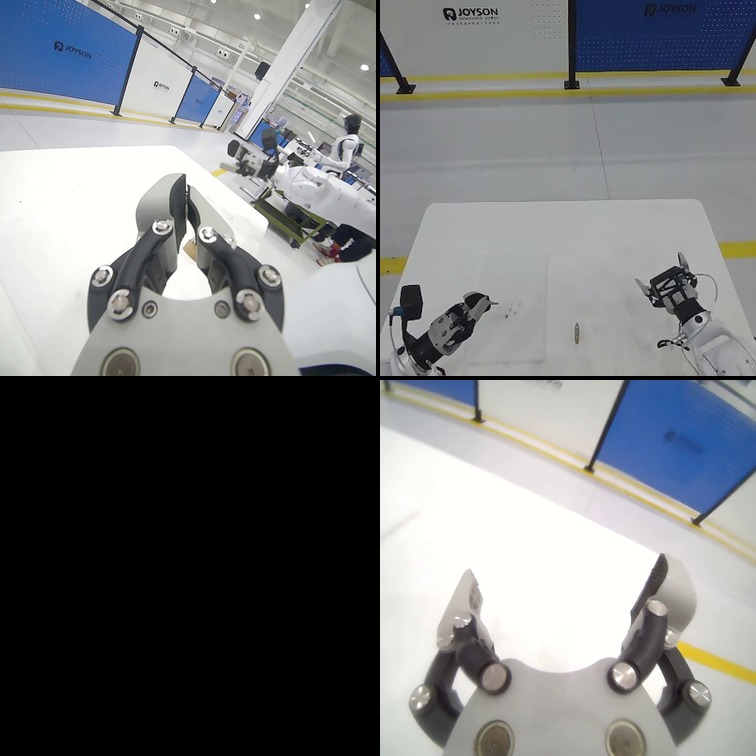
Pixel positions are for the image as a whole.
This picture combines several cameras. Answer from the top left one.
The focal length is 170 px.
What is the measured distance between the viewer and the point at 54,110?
1.75 metres

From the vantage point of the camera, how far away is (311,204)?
451 mm

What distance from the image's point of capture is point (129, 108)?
2723 millimetres

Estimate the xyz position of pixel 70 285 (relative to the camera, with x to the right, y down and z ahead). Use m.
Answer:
(-0.174, 0.145, 0.243)

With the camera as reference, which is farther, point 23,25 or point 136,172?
point 23,25

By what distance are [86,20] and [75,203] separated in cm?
223.4

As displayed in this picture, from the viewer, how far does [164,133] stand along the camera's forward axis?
2.87 metres

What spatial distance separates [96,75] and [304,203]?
2540 mm

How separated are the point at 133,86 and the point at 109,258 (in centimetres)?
282.8

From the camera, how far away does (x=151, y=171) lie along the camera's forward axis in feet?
1.97

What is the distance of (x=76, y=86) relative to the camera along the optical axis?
6.334 feet

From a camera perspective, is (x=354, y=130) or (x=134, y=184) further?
(x=354, y=130)

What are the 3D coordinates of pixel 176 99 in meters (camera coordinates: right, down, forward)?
(-0.233, -1.775, 3.425)

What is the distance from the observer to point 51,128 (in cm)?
151.3

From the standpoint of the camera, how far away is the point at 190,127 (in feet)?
13.48

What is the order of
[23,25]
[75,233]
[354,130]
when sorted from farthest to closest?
[354,130], [23,25], [75,233]

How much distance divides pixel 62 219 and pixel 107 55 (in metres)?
2.42
